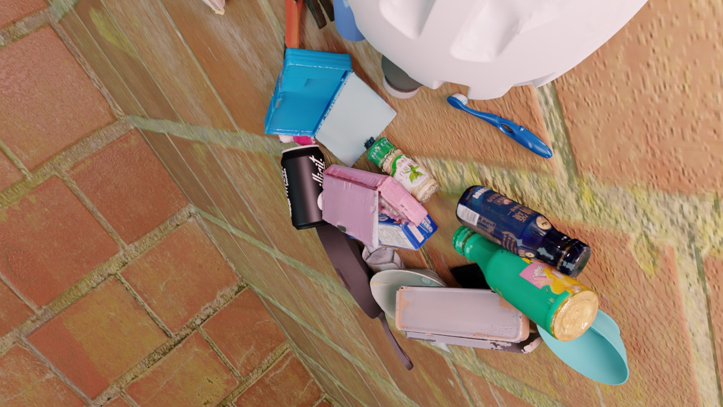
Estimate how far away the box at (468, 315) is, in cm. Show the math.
Endpoints: (394, 321), (541, 337)
True size ≈ 22.8 cm
Size in pixels = √((541 - 394)² + (337 - 321)²) = 148 px
Focal length ≈ 520 px
Depth = focal length × true size / size in pixels = 520 × 22.8 / 148 = 80.1 cm
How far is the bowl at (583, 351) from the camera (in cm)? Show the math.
Endpoints: (546, 344), (618, 326)
True size ≈ 9.3 cm
Size in pixels = √((618 - 546)² + (344 - 326)²) = 74 px
Depth = focal length × true size / size in pixels = 520 × 9.3 / 74 = 65.4 cm
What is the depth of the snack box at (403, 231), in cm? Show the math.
Endpoints: (377, 226), (437, 228)
True size ≈ 10.5 cm
Size in pixels = √((437 - 377)² + (228 - 226)²) = 60 px
Depth = focal length × true size / size in pixels = 520 × 10.5 / 60 = 91.0 cm
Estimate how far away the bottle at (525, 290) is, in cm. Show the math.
Endpoints: (453, 234), (590, 325)
True size ≈ 20.6 cm
Size in pixels = √((590 - 453)² + (325 - 234)²) = 164 px
Depth = focal length × true size / size in pixels = 520 × 20.6 / 164 = 65.3 cm
